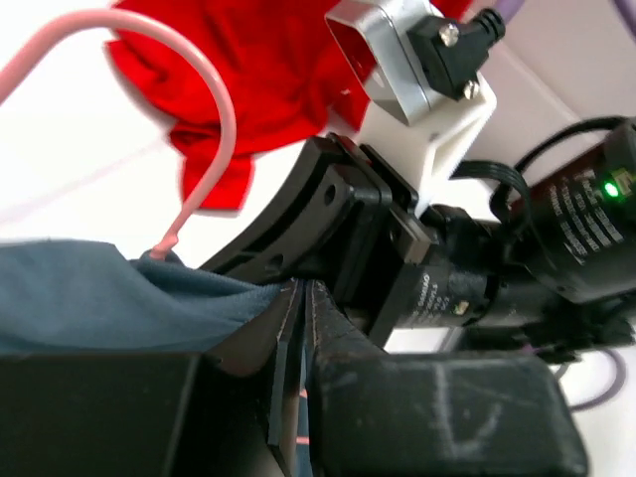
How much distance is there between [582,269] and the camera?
15.1cm

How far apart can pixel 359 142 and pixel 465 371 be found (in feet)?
0.50

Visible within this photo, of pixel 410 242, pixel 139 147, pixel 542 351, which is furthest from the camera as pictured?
pixel 139 147

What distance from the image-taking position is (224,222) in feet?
1.42

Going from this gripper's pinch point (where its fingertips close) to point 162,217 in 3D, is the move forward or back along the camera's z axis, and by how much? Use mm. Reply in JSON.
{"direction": "forward", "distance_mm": 259}

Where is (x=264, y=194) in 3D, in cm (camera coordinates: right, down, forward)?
(-6.7, -6.0, 46.9)

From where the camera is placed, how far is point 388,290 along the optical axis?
0.14 meters

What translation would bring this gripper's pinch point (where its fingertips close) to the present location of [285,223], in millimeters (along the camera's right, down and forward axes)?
(-9, -25, 15)

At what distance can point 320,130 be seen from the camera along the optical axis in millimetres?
539

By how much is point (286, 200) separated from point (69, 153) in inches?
13.66

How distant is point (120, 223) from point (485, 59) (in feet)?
1.22

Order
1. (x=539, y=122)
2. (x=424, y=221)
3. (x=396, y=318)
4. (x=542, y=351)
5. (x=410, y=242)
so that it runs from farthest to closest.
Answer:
1. (x=539, y=122)
2. (x=542, y=351)
3. (x=424, y=221)
4. (x=396, y=318)
5. (x=410, y=242)

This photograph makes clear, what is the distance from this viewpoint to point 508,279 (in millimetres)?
182

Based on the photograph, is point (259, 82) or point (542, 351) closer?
point (542, 351)

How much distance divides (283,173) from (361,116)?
129 millimetres

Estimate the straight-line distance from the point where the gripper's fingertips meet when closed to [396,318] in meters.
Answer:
0.04

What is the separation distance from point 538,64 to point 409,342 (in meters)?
0.43

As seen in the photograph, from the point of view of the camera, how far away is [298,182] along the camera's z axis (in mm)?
162

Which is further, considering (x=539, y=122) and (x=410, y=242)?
(x=539, y=122)

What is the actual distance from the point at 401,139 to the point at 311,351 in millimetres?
97

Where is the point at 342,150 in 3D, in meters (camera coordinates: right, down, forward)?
(0.009, -0.039, 0.162)

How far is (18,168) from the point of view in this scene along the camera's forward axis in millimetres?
372

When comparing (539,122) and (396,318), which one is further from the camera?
(539,122)

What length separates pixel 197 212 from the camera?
426mm

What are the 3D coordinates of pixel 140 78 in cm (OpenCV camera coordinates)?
(-21.1, -19.4, 45.0)

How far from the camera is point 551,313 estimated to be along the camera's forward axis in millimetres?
208

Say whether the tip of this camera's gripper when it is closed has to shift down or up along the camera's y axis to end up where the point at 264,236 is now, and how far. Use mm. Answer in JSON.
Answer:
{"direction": "up", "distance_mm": 20}
